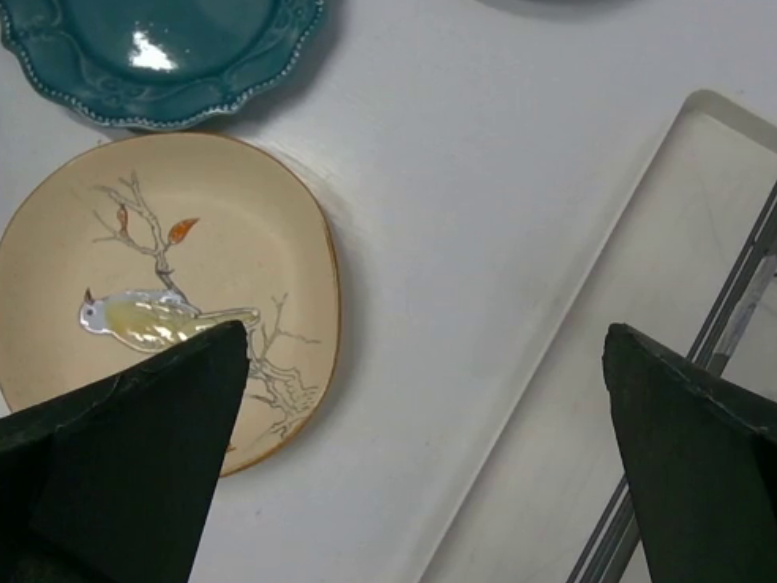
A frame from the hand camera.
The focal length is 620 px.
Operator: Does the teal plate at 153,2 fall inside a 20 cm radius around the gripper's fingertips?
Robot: No.
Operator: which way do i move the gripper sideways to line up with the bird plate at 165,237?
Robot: Left.
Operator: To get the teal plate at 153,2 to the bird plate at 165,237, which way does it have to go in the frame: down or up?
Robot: Down.
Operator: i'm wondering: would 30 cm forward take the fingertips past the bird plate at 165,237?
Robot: Yes.
